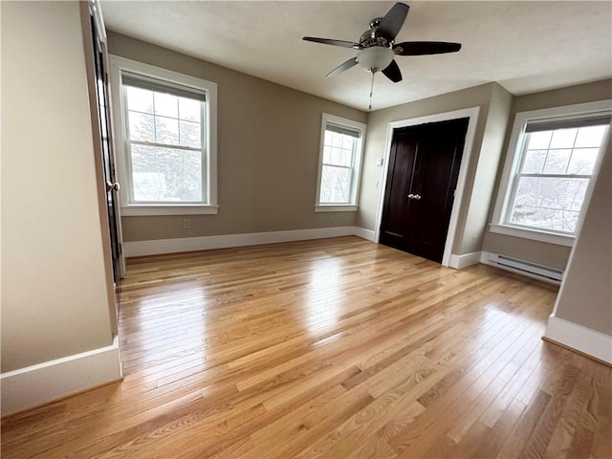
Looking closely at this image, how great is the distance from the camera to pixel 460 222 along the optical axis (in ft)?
11.3

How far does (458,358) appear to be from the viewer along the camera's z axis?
166 centimetres

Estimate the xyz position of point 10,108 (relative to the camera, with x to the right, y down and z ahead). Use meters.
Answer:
(-1.12, -0.46, 0.91)

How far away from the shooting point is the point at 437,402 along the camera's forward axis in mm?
1300

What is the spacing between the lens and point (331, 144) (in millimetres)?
4539

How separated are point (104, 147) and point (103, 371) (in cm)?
153

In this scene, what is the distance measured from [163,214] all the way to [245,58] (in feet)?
7.21

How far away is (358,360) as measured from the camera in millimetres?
1581

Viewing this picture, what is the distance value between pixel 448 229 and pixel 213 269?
330 centimetres

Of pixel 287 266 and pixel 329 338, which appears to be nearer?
pixel 329 338

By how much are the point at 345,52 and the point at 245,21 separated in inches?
40.6

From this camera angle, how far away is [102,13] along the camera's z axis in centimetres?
226

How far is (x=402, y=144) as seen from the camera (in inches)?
163

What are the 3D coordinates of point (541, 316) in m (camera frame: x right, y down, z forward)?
(2.23, 0.83, 2.28)

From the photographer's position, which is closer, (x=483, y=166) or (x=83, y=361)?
(x=83, y=361)

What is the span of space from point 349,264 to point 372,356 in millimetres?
1813

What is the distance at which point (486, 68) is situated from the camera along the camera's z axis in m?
2.70

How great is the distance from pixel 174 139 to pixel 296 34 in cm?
191

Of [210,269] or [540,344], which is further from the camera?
[210,269]

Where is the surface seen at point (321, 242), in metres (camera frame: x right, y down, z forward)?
(0.29, 0.24, 4.45)

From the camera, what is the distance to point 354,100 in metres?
4.16

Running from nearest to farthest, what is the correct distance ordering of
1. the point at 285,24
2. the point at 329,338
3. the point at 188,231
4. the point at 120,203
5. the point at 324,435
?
the point at 324,435
the point at 329,338
the point at 285,24
the point at 120,203
the point at 188,231

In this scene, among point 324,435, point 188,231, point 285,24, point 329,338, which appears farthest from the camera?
point 188,231
